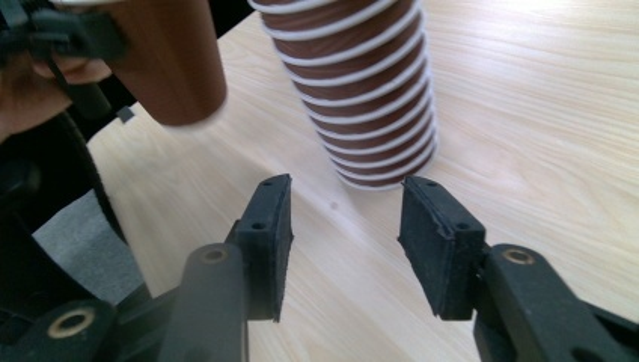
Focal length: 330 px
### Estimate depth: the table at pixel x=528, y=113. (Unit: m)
0.243 m

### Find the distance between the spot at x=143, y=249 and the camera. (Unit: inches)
11.8 in

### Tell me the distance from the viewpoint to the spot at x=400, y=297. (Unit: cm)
19.7 cm

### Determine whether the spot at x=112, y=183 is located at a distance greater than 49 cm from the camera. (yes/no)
No

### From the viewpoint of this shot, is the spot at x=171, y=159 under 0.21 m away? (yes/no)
No

